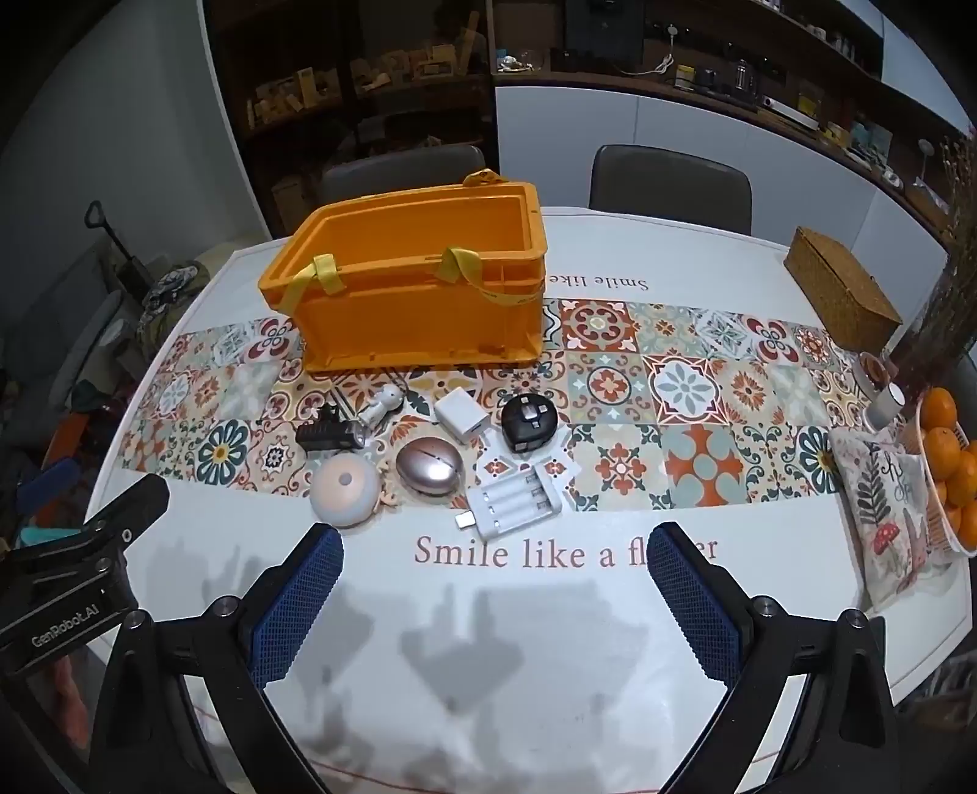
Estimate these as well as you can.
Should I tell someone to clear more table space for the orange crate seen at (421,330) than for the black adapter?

Yes.

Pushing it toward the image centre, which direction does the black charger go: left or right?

Right.

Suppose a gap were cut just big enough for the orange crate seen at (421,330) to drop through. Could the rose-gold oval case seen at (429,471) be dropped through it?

Yes.

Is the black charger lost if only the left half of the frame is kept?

No.

